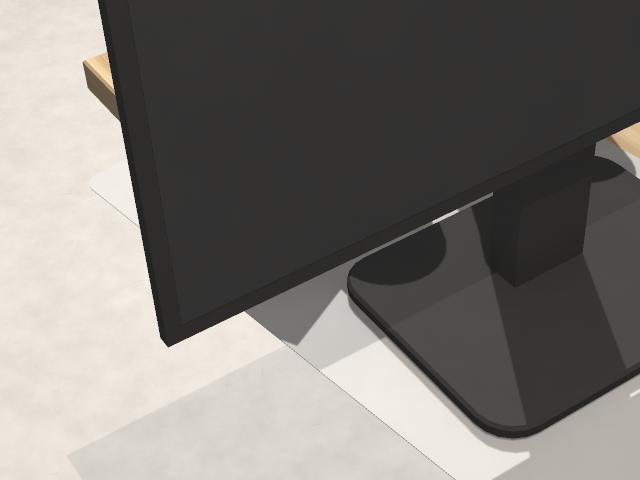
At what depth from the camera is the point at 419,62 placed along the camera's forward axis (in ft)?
1.960

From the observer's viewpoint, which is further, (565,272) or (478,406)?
(565,272)

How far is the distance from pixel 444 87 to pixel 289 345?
21.0 centimetres

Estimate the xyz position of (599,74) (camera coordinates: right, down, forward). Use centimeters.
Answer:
(15.2, -9.0, 68.1)

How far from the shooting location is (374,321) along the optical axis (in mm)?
761

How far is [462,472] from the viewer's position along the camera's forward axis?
67.7 cm

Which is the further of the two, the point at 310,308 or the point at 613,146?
the point at 613,146

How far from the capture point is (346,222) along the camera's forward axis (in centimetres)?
63.1

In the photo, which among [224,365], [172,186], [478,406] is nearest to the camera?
[172,186]

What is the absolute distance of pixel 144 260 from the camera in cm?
220.2

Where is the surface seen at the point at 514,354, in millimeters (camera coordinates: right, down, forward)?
(113, 66, 726)

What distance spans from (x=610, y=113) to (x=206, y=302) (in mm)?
261

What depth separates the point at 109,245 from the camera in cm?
223.7

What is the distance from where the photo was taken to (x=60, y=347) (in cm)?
205.1

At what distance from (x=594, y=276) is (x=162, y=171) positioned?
333 millimetres

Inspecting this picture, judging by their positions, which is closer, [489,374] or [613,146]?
[489,374]

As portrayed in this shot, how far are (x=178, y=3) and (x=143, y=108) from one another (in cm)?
4.7

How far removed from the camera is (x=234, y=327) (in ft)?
6.781

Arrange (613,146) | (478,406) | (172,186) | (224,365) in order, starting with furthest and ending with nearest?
(224,365) > (613,146) > (478,406) > (172,186)

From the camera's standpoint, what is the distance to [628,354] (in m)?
0.722

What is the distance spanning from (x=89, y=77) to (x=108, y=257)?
4.041 feet

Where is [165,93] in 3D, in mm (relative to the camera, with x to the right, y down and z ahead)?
(-64, -61, 522)

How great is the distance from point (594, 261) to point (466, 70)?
8.43 inches
